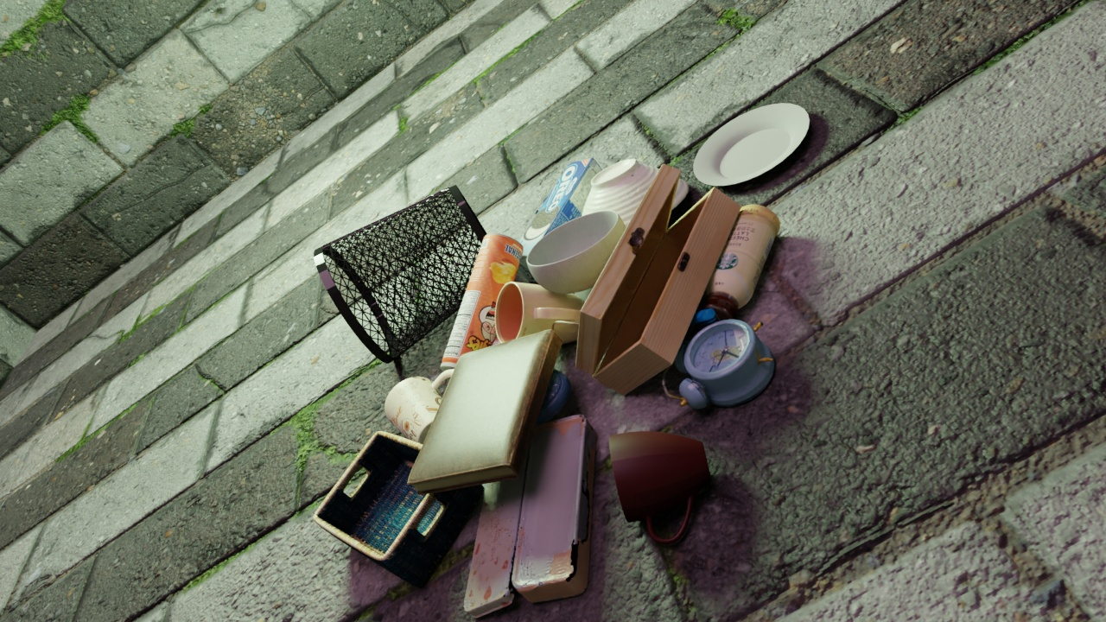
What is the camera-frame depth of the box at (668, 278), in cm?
95.2
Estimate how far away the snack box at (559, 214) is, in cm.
126.8
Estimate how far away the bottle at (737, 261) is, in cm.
94.3
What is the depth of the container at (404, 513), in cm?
98.7
